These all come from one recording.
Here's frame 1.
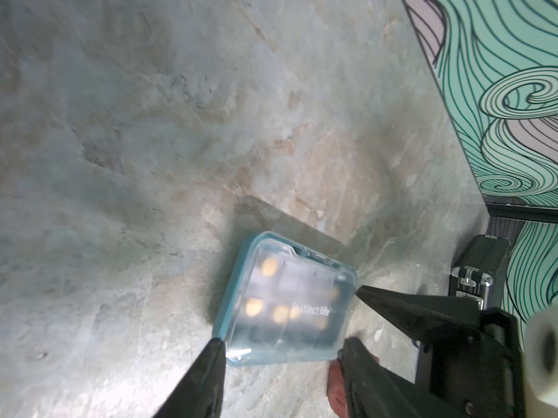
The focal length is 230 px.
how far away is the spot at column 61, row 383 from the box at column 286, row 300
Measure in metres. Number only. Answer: 0.115
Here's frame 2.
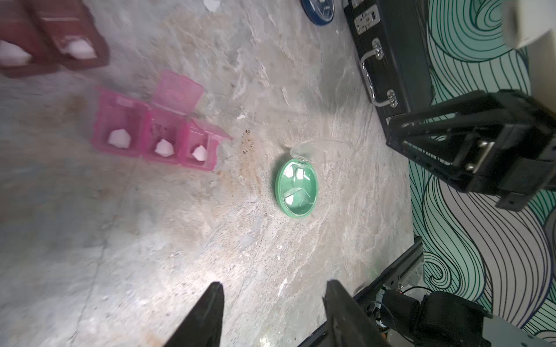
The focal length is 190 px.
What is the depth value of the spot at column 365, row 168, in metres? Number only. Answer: 0.399
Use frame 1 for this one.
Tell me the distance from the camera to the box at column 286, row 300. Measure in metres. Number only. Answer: 0.161
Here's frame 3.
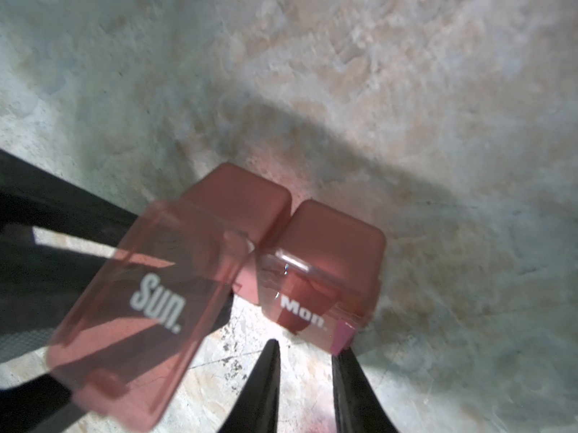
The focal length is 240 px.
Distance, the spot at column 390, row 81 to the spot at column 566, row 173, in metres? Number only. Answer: 0.049
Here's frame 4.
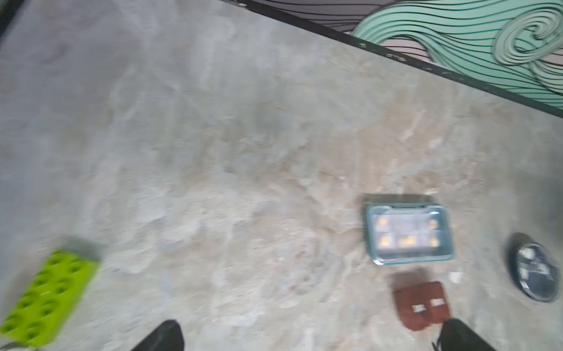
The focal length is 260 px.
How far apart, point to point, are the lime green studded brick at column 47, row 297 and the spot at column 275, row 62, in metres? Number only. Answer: 0.337
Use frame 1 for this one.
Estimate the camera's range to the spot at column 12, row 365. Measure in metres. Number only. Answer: 0.090
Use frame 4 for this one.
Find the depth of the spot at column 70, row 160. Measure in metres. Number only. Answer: 0.297
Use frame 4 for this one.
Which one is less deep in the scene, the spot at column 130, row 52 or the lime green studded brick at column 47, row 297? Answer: lime green studded brick at column 47, row 297
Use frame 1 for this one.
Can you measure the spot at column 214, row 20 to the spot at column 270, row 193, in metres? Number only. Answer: 0.094
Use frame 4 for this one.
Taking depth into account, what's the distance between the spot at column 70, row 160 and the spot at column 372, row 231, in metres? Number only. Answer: 0.332
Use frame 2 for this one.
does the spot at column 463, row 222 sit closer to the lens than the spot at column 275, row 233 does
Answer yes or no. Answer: no
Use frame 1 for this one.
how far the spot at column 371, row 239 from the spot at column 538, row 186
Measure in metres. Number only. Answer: 0.582
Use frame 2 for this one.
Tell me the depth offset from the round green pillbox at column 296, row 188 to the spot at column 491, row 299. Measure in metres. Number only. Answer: 0.256
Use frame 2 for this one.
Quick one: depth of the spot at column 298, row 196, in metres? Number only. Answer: 0.254
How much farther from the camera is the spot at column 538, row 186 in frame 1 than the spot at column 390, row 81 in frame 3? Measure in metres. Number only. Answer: 0.460
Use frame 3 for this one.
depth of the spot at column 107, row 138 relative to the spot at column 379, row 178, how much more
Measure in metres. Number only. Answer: 0.037
